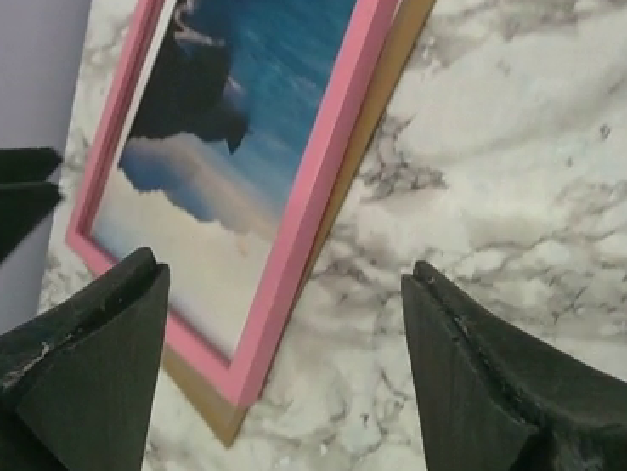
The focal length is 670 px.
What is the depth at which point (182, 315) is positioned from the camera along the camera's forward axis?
2.019ft

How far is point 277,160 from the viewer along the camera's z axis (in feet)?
1.79

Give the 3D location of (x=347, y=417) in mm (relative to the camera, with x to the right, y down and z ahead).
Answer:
(24, 127, 481)

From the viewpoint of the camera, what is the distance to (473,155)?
42.7 centimetres

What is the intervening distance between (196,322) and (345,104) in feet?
0.81

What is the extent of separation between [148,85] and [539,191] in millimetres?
446

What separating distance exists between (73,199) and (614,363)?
2.056ft

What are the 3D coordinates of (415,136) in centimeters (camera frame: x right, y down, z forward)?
(7.0, -6.9, 45.8)

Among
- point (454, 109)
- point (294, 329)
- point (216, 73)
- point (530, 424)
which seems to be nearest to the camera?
point (530, 424)

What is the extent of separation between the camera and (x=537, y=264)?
0.39 m

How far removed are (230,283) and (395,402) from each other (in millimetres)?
186

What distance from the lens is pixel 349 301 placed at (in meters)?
0.49

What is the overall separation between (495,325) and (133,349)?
0.06 meters

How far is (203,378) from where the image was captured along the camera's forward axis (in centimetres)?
58.6

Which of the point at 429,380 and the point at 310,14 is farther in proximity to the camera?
the point at 310,14

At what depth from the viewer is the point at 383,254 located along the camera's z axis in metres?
0.47

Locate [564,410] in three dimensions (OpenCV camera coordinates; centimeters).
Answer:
(2.4, 1.7, 6.6)

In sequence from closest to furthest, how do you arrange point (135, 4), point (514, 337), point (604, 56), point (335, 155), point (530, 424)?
point (530, 424)
point (514, 337)
point (604, 56)
point (335, 155)
point (135, 4)

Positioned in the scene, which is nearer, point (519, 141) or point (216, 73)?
point (519, 141)

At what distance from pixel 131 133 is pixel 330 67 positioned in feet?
0.93

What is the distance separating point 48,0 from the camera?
0.82 m

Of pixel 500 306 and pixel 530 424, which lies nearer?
pixel 530 424

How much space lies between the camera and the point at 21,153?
0.42m
